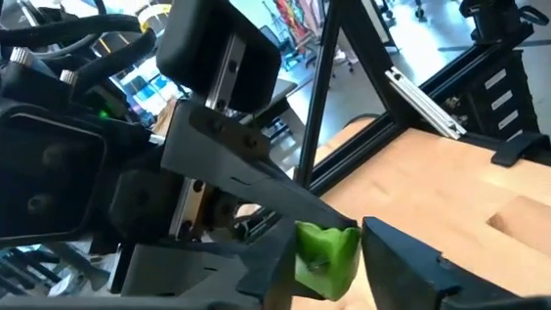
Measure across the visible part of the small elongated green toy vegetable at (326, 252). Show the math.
Actual size ≈ 2.1 cm
Edge pixels: (322, 294), (329, 229)
Apparent size = √((329 − 322)² + (294 − 229)²) = 65 px
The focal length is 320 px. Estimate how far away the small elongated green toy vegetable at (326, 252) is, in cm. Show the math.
Depth = focal length × actual size / apparent size = 320 × 2.1 / 65 = 10.3 cm
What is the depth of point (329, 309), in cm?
33.9
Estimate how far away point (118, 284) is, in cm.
13.1
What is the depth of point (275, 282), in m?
0.07
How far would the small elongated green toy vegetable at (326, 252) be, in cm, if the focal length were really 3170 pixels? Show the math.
Depth = focal length × actual size / apparent size = 3170 × 2.1 / 65 = 102.4 cm
